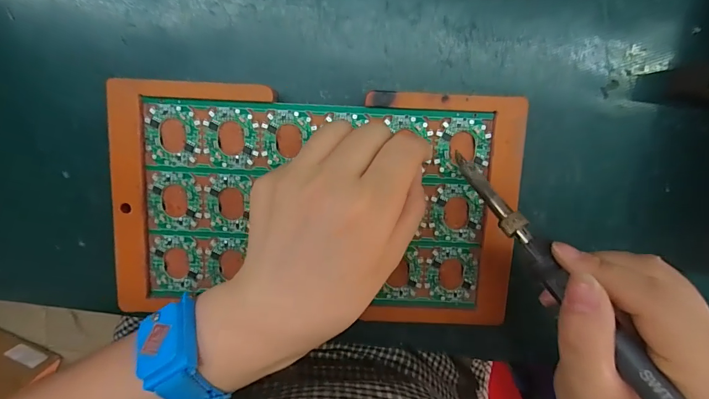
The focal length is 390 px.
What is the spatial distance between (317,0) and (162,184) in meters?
0.143

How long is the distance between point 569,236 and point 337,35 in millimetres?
193

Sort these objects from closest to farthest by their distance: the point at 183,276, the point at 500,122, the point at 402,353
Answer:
the point at 500,122 → the point at 183,276 → the point at 402,353

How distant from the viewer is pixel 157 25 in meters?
0.231

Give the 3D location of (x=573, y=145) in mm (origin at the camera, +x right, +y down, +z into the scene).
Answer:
(136, -33, 239)

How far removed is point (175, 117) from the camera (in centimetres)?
22.9

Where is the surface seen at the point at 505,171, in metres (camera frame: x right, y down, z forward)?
(0.089, -0.017, 0.228)

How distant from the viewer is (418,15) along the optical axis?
0.227m

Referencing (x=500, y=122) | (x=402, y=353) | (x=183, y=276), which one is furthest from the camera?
(x=402, y=353)

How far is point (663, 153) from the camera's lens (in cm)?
23.8

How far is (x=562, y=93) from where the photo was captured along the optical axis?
0.234 meters

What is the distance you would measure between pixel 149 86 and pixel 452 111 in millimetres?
176

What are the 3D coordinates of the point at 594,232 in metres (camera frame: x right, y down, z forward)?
(0.155, 0.021, 0.249)

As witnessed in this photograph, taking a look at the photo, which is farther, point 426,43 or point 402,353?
point 402,353

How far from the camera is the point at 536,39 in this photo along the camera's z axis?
22.9 centimetres

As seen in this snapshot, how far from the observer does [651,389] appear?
156mm

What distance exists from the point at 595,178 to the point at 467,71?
0.348ft

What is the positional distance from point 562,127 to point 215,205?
0.219m

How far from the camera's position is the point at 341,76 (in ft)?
0.773

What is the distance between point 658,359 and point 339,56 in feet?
0.704

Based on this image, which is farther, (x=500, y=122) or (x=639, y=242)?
(x=639, y=242)

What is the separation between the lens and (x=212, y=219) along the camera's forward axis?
0.785 feet
